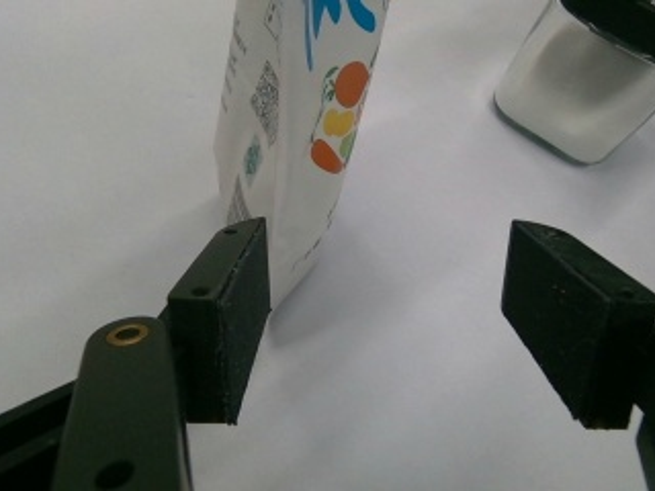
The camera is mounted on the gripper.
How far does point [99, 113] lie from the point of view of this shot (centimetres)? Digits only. 20.3
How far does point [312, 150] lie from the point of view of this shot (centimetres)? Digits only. 10.6
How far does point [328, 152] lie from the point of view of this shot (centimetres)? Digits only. 11.1
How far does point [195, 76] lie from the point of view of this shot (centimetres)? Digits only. 22.6
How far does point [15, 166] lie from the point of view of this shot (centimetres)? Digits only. 18.2
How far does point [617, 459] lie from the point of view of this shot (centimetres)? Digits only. 15.9
